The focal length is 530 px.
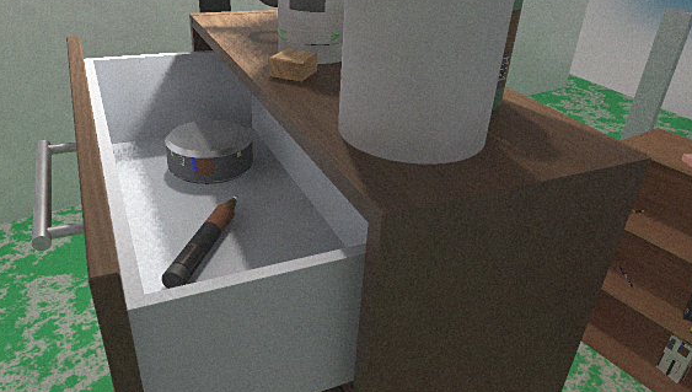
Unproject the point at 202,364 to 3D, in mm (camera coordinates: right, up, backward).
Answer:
(-71, -84, -263)

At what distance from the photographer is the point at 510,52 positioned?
0.352 m

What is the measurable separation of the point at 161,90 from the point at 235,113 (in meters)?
0.087

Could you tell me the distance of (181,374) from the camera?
0.853 ft

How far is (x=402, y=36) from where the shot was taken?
25.7 centimetres

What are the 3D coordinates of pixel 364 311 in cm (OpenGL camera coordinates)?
(1.0, -6.0, -27.8)

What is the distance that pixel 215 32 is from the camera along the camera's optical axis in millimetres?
510

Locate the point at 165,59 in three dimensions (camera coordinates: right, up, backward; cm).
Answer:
(-19.0, 14.4, -56.0)

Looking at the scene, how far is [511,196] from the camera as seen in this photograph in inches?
10.74

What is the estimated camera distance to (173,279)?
1.218 ft

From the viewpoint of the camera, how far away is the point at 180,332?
24.7cm

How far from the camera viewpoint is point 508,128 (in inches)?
13.36

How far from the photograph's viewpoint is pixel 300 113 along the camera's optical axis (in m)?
0.342

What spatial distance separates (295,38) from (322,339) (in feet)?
0.822
